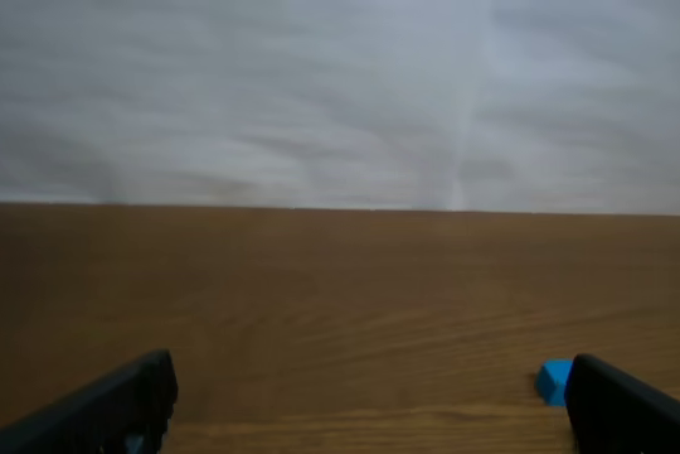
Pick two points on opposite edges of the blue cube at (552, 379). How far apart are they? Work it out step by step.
Actual span: about 4.0 cm
Edge pixels: (548, 405), (556, 359)
Span in the image = sqrt((556 - 548)^2 + (405 - 359)^2) = 47 px
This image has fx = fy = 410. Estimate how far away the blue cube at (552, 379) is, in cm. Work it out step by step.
Distance from the camera = focal length * actual span / span in the image = 410 * 4.0 / 47 = 34.9 cm
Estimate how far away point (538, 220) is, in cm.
70.8
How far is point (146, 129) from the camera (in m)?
0.571
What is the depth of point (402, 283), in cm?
50.1
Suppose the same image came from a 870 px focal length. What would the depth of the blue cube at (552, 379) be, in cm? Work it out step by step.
Distance from the camera = focal length * actual span / span in the image = 870 * 4.0 / 47 = 74.0 cm
